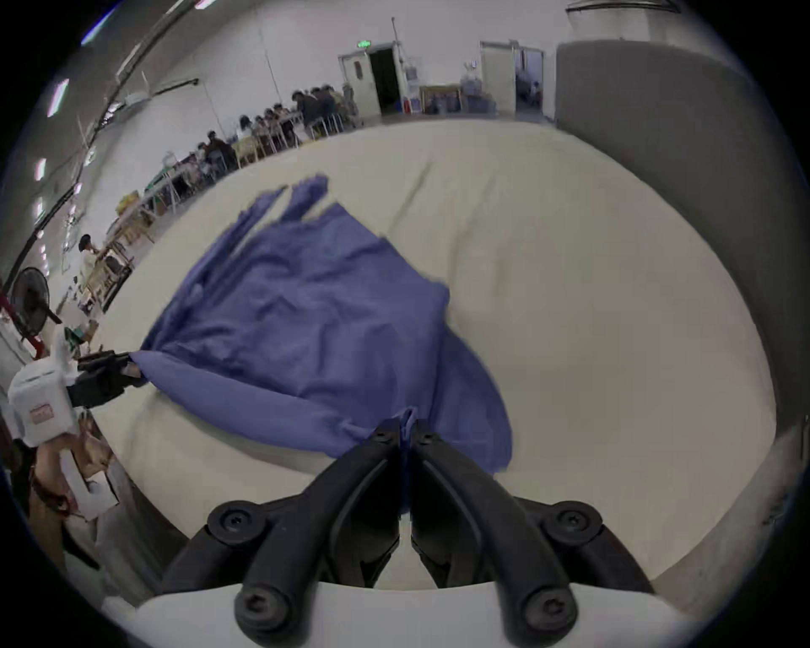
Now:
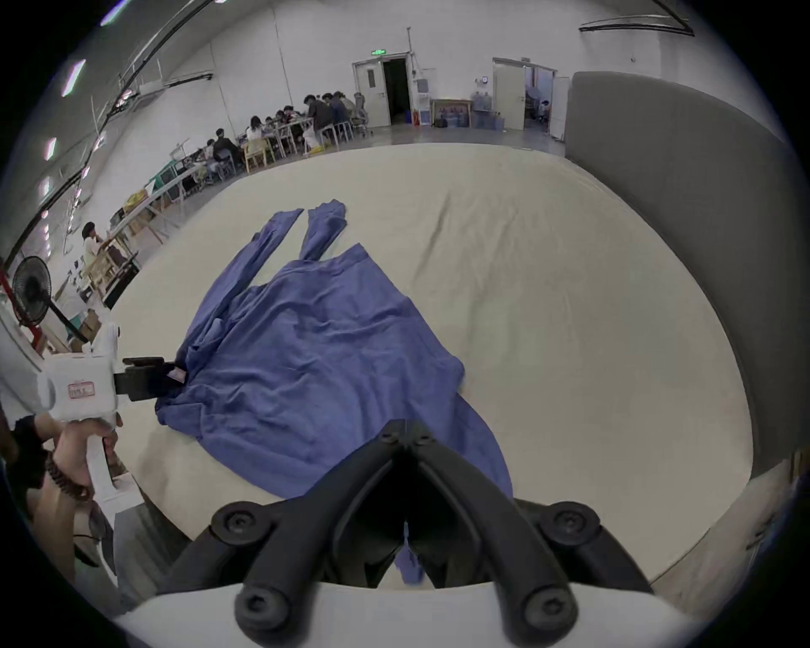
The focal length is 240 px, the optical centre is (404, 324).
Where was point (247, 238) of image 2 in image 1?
[233, 218]
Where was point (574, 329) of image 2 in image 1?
[571, 263]
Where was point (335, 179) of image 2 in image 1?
[320, 158]
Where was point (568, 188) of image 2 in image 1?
[557, 151]
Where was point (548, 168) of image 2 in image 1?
[536, 136]
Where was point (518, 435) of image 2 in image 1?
[516, 373]
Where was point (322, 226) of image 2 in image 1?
[302, 193]
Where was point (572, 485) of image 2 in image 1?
[590, 437]
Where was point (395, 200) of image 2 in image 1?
[378, 167]
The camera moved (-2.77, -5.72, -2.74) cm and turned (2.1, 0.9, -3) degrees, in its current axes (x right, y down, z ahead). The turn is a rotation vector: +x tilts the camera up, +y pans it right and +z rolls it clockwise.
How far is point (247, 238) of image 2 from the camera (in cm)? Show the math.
Same point in image 1: (233, 218)
Lens distortion: too large to triangulate
Depth ≈ 50.4 cm
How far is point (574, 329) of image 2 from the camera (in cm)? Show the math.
Same point in image 1: (571, 263)
Lens distortion: too large to triangulate
Depth ≈ 25.8 cm
